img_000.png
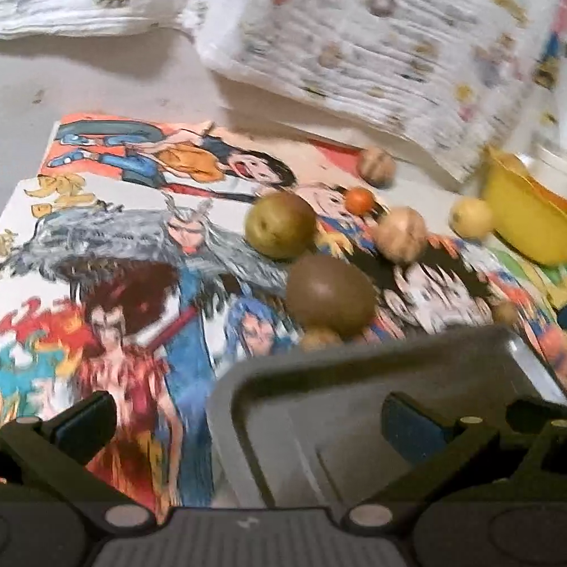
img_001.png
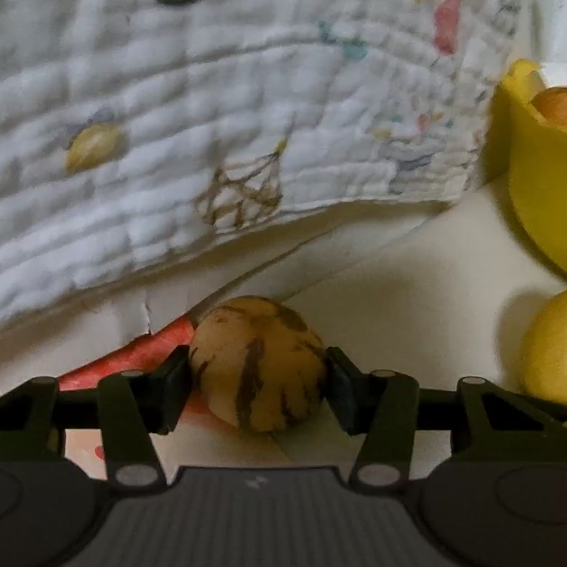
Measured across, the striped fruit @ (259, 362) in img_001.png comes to 5 cm.
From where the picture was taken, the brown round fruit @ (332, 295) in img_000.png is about 26 cm away.
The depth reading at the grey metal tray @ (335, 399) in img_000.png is 23 cm.
